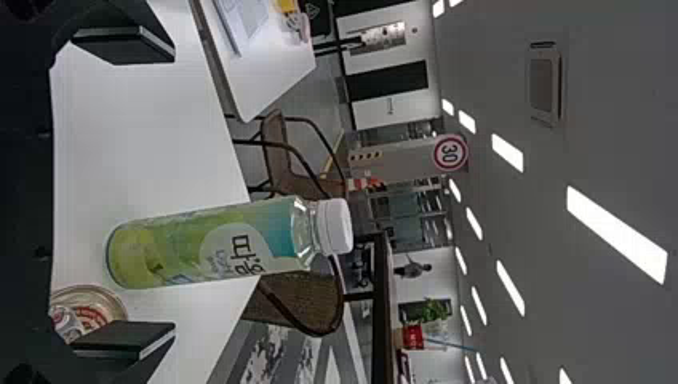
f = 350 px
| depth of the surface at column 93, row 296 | 225 millimeters. |
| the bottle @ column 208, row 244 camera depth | 242 millimeters. |
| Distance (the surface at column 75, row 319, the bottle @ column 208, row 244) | 87 millimeters. |
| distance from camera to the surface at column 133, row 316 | 285 millimeters. |
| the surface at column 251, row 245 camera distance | 238 millimeters. |
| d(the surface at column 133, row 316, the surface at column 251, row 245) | 137 millimeters. |
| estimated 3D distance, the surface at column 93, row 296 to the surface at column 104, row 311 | 14 millimeters. |
